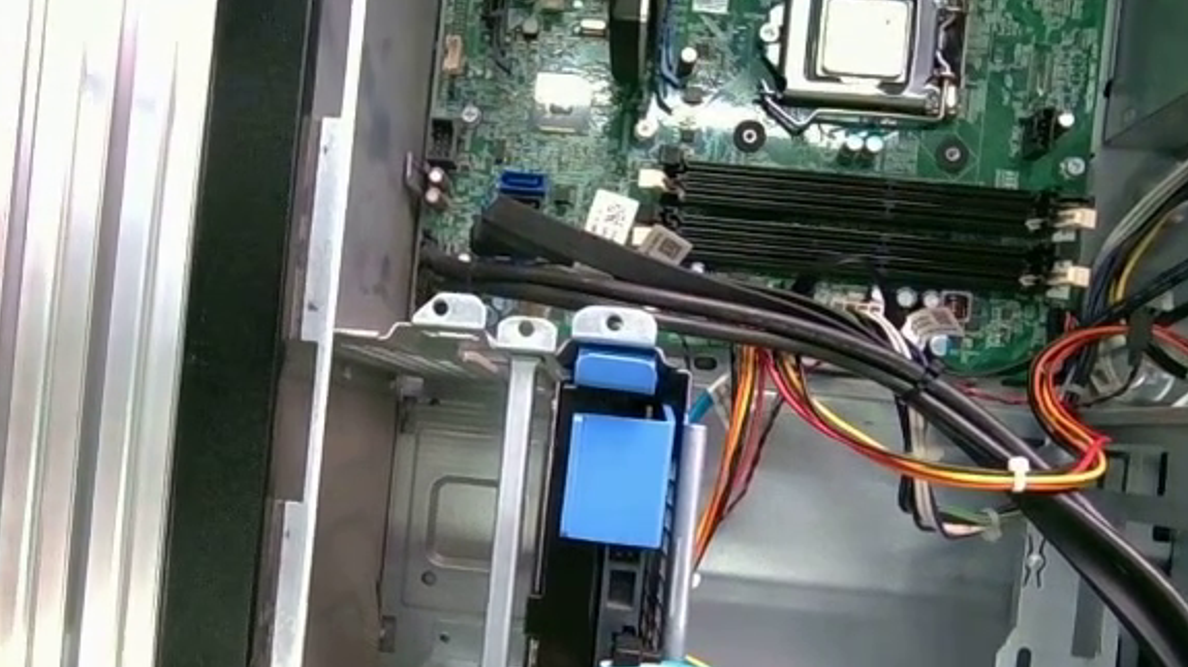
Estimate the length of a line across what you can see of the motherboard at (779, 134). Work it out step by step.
Physical size ≈ 24.4 cm
Endpoints: (435, 103), (1087, 163)
Size in the image = √((1087 − 435)² + (163 − 103)²) = 655 px
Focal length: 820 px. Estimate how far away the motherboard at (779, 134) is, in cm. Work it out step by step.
Distance = focal length × physical size / size in the image = 820 × 24.4 / 655 = 30.5 cm
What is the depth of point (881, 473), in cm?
32.2
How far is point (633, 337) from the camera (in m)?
0.167
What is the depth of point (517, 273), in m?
0.253
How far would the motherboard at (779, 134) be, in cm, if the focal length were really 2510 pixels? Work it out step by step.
Distance = focal length × physical size / size in the image = 2510 × 24.4 / 655 = 93.5 cm
